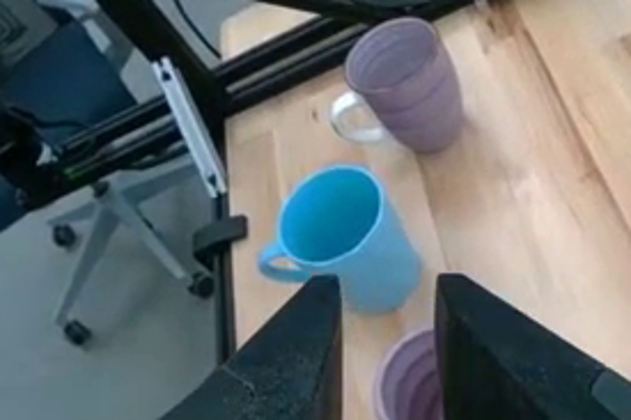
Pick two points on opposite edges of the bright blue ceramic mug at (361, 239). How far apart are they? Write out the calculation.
Actual size ≈ 11.4 cm
Endpoints: (283, 211), (419, 261)
Size in pixels = √((419 - 283)² + (261 - 211)²) = 145 px
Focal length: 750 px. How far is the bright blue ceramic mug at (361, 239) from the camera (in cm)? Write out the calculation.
Distance = focal length · actual size / size in pixels = 750 · 11.4 / 145 = 59.0 cm
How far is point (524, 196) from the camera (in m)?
0.61
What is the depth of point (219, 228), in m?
0.74
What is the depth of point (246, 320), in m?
0.67
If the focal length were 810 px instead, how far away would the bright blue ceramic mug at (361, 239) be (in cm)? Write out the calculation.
Distance = focal length · actual size / size in pixels = 810 · 11.4 / 145 = 63.7 cm
